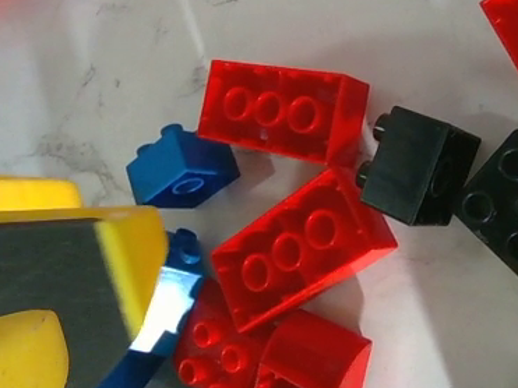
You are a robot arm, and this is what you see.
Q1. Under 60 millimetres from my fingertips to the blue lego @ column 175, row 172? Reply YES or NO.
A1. NO.

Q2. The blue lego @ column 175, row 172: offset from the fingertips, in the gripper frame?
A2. Left 62 millimetres, down 31 millimetres, forward 115 millimetres.

